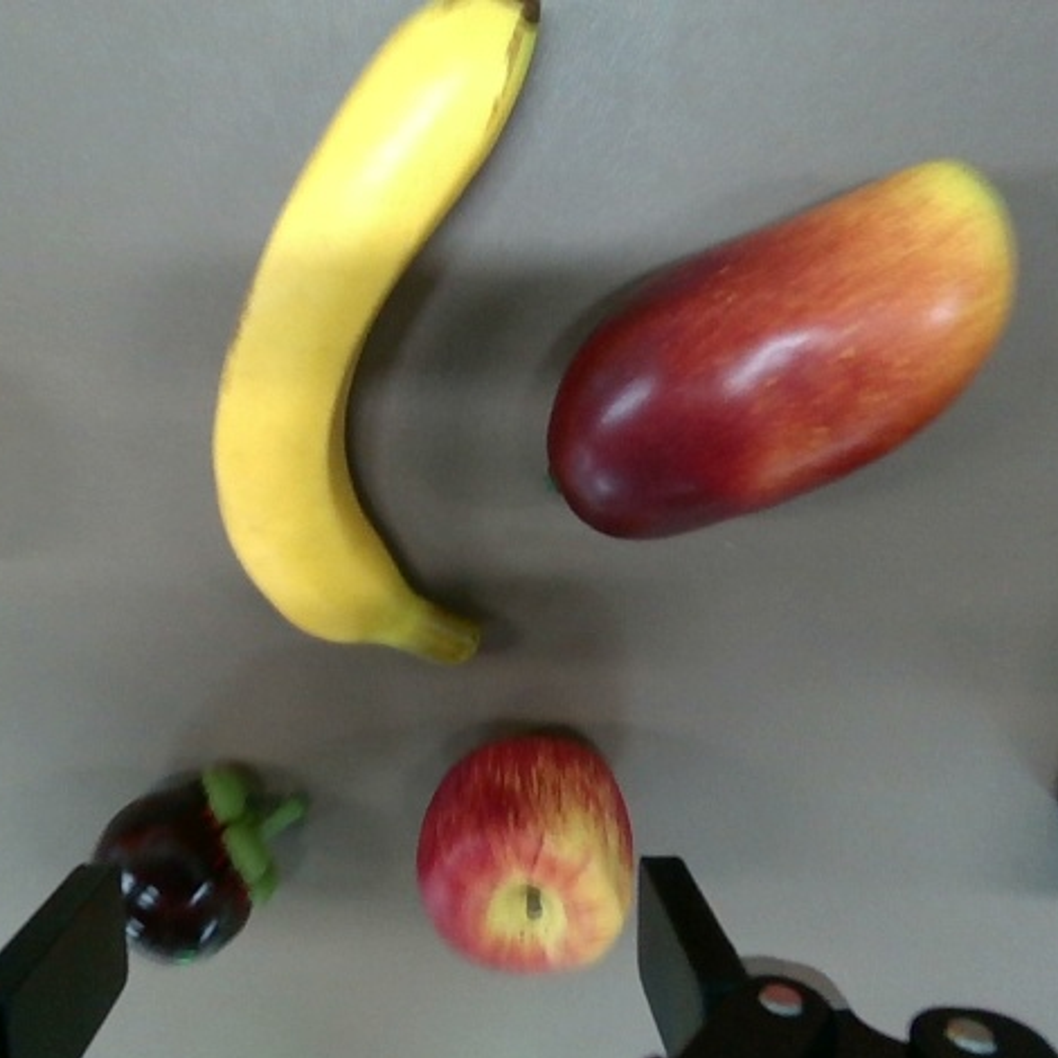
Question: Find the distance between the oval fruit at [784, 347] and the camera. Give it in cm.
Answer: 19.4 cm

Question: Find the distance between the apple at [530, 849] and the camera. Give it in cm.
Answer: 25.9 cm

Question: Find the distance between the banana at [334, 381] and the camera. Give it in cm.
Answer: 22.7 cm

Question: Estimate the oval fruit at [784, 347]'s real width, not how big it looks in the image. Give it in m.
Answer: 0.062 m

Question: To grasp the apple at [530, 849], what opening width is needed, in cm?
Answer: 6.9 cm

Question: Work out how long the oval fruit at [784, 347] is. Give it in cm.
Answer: 11.6 cm

